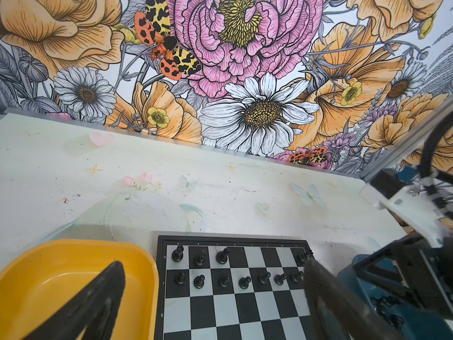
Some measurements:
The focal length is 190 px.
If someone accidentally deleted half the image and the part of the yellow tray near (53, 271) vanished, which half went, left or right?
left
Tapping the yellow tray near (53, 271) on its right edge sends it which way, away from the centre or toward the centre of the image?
away from the centre
